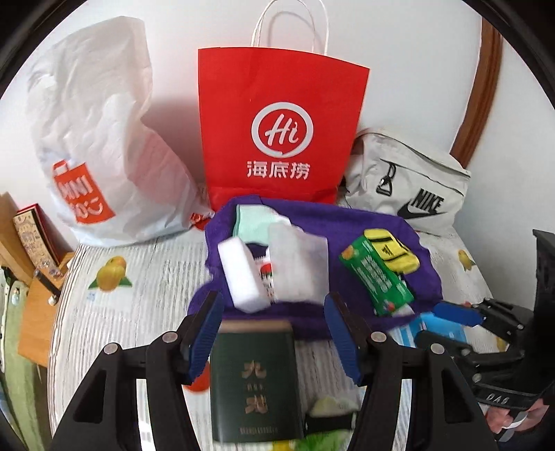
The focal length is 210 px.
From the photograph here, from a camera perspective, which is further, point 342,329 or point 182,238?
point 182,238

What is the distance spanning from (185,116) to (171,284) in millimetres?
292

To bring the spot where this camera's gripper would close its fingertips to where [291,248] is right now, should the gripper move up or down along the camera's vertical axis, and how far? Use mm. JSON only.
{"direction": "up", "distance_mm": 25}

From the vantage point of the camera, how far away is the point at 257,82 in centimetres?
20.9

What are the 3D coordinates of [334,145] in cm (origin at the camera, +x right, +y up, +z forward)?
(9.0, 14.2, 28.7)

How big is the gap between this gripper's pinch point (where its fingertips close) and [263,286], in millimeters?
104

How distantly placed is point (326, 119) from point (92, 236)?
0.399m

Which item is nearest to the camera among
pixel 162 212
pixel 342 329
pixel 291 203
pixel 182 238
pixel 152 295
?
pixel 342 329

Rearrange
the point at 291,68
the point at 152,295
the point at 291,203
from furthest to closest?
the point at 291,203
the point at 152,295
the point at 291,68

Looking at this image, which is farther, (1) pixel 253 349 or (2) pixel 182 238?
(2) pixel 182 238

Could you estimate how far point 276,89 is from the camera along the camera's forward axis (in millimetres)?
217

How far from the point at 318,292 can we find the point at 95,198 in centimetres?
30.1

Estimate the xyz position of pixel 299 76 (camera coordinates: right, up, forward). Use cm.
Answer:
(3.2, 20.4, 20.6)

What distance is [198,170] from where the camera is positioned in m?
0.399

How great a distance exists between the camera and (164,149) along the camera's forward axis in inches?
9.58

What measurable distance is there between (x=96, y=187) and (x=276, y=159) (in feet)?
0.819

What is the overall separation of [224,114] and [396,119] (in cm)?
40.9

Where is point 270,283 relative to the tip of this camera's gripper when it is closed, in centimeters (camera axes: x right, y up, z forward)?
(-0.4, -1.5, 11.3)

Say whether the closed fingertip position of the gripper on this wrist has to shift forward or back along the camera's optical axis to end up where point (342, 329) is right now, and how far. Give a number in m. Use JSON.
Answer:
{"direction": "back", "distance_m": 0.044}

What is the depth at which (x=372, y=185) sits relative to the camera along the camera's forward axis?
0.362 meters

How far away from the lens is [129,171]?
7.38 inches

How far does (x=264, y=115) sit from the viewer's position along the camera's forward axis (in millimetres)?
245

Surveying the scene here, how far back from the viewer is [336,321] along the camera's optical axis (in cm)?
9.6

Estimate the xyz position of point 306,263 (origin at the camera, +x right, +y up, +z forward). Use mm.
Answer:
(41, -29, 269)

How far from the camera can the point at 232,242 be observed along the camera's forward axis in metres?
0.248

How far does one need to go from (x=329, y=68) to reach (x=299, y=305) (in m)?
0.302
